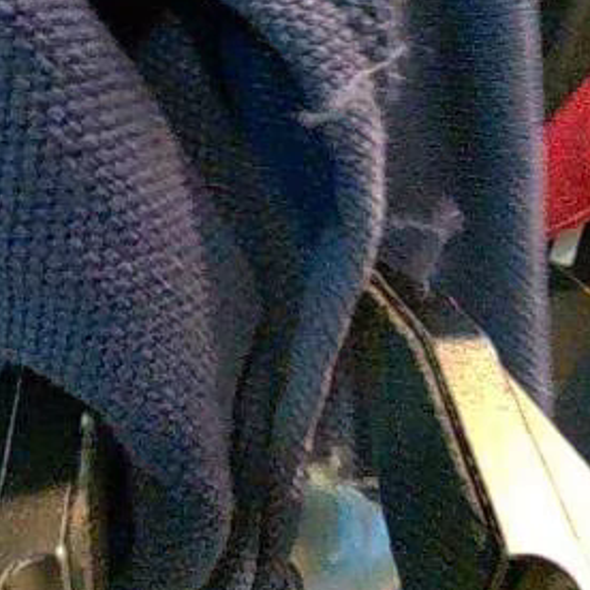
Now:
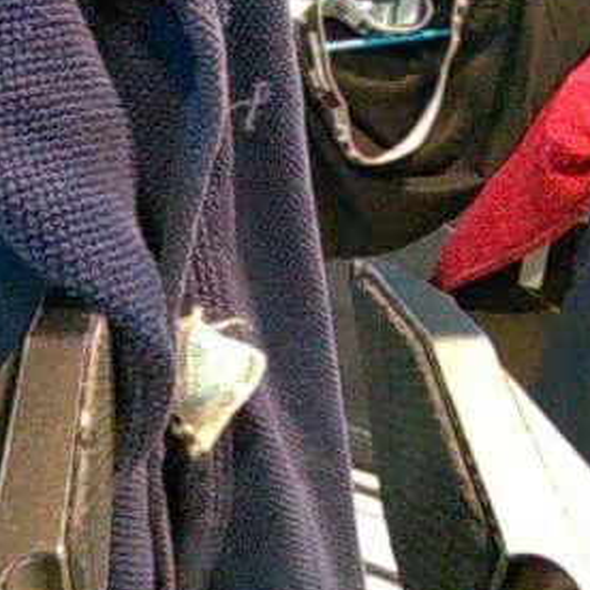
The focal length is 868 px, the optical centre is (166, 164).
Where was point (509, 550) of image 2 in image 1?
on the gripper
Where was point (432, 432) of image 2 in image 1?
on the gripper
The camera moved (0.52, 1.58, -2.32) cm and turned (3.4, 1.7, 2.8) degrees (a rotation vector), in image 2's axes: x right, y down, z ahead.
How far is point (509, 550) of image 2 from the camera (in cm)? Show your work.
Match in image 1: it moves with the camera, so can't triangulate
Depth: about 6.7 cm
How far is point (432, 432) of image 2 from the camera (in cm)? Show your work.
Match in image 1: it moves with the camera, so can't triangulate
Depth: about 8.0 cm
